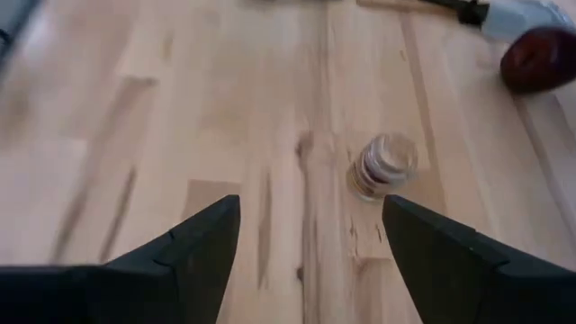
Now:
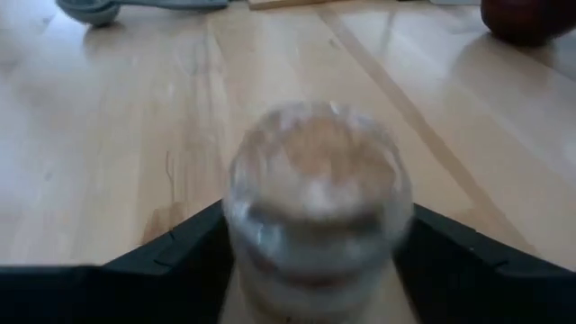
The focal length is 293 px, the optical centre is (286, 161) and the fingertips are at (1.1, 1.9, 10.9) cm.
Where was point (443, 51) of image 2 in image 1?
[463, 78]
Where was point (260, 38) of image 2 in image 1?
[359, 34]
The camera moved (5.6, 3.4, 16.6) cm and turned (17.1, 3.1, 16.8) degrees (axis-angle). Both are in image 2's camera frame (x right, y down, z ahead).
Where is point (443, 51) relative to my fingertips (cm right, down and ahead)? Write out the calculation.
In image 1: (463, 78)
Lens distortion: small
Without the rotation = (463, 78) rotated by (-17.1, -3.1, -16.8) degrees = (416, 127)
Shift in y = 127 - 51 = 76 px
Pixels from centre = 127 - 161 = -34 px
Depth = (focal length * move down - pixels from centre * move ahead) / shift = (293 * 3.4 - (-34) * 16.6) / 76 = (996.2 - (-564.4)) / 76 = 1560.6 / 76 = 20.5 cm
Right of the camera ~ 11.1 cm
Down from the camera ~ -7.8 cm
From the fingertips = (right, down, depth) - fingertips = (11.1, -7.8, 20.5) - (1.1, 1.9, 10.9) = (10.0, -9.7, 9.6) cm
Is that point where the fingertips would close? no
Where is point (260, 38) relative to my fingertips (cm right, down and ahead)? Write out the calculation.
In image 1: (359, 34)
Lens distortion: small
Without the rotation = (359, 34) rotated by (-17.1, -3.1, -16.8) degrees = (313, 116)
Shift in y = 116 - 38 = 78 px
Pixels from centre = 116 - 161 = -45 px
Depth = (focal length * move down - pixels from centre * move ahead) / shift = (293 * 3.4 - (-45) * 16.6) / 78 = (996.2 - (-747)) / 78 = 1743.2 / 78 = 22.3 cm
Right of the camera = (x - centre x) * depth / focal length = (260 - 286) * 22.3 / 293 = -2.0 cm
Down from the camera = (y - centre y) * depth / focal length = (38 - 161) * 22.3 / 293 = -9.4 cm
From the fingertips = (right, down, depth) - fingertips = (-2.0, -9.4, 22.3) - (1.1, 1.9, 10.9) = (-3.1, -11.3, 11.4) cm
Is that point where the fingertips would close? no
